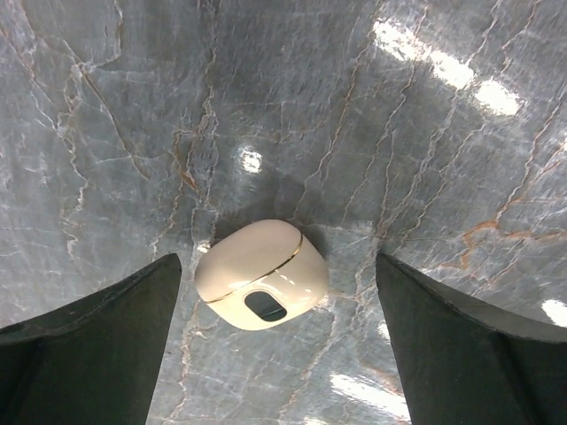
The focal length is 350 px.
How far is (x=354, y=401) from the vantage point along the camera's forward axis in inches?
8.23

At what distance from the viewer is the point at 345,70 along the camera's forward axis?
11.3 cm

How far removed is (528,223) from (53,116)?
0.622ft

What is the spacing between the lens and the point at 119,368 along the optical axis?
0.093 meters

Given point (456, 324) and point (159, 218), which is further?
point (159, 218)

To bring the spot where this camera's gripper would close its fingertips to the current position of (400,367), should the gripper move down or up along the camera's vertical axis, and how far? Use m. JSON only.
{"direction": "down", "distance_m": 0.033}

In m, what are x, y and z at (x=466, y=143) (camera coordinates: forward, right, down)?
(0.121, 0.065, -0.024)

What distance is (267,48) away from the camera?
0.112 m

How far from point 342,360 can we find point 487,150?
0.130 metres

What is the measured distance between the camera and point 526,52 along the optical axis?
0.105 metres

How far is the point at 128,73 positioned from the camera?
12.0 cm

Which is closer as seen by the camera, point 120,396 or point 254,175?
point 120,396

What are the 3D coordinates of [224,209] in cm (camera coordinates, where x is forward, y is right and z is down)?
(14.6, -2.4, -0.2)

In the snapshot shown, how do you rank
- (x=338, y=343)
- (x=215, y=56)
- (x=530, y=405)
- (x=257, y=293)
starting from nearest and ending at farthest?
(x=530, y=405), (x=215, y=56), (x=257, y=293), (x=338, y=343)

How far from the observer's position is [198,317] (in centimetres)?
18.3

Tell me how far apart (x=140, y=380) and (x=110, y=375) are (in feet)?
0.069

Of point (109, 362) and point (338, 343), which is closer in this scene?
point (109, 362)

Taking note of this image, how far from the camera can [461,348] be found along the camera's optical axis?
7.9 cm

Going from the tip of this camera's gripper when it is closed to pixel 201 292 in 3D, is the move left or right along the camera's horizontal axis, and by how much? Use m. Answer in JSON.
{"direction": "left", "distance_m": 0.032}

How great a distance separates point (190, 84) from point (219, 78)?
0.011 meters

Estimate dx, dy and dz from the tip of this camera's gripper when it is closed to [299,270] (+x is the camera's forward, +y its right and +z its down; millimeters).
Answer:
(-18, 8, 1)

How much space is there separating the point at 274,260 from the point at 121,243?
3.12 inches

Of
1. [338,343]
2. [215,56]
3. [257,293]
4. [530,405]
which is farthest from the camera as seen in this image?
[338,343]

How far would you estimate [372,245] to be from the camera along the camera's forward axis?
5.83 inches

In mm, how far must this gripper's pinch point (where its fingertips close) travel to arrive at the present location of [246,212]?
25

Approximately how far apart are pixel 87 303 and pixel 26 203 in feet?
0.310

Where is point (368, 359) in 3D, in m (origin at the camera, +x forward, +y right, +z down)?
(0.188, 0.048, 0.080)
